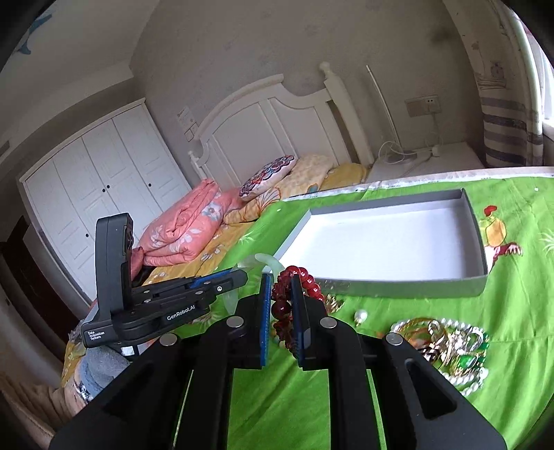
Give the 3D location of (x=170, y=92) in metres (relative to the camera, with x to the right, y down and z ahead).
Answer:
(-1.016, -1.279, 1.516)

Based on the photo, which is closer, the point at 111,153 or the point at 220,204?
the point at 220,204

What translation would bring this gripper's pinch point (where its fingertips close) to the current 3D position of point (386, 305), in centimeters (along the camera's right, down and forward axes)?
(11.6, 4.6, 7.1)

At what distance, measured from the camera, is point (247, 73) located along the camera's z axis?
3.517 ft

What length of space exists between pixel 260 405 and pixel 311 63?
4.134 feet

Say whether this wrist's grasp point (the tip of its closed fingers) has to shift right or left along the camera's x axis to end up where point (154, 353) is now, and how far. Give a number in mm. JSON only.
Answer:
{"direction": "left", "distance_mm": 42}

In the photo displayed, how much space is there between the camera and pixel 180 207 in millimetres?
1154

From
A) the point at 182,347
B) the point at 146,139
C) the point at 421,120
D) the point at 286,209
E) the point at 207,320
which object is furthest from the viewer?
the point at 146,139

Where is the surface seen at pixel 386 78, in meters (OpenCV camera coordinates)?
(0.503, -0.701, 0.717)

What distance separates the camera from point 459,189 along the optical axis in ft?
0.741

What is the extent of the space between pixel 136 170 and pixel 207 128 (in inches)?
39.65

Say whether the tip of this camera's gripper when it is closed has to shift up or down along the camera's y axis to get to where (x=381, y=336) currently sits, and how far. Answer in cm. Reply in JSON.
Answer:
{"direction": "down", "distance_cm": 6.8}

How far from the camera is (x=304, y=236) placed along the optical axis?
389 millimetres

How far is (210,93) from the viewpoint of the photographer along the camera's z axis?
4.346 ft

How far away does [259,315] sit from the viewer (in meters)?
0.082

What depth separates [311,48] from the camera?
31.23 inches

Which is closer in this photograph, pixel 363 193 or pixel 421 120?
pixel 363 193

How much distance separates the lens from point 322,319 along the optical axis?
0.252 feet

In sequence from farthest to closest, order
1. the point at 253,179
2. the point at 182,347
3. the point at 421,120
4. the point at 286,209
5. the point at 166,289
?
the point at 253,179, the point at 421,120, the point at 286,209, the point at 166,289, the point at 182,347

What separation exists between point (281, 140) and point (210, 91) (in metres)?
0.730

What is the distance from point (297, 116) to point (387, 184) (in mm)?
867

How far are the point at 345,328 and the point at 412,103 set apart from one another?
1.084 m

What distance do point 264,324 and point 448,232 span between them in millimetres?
277

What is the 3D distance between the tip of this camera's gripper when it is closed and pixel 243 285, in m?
0.101

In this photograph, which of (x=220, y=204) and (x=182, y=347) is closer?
(x=182, y=347)

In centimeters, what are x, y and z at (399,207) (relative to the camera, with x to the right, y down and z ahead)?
(19.5, -3.5, 30.5)

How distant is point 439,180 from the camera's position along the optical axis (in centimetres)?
32.1
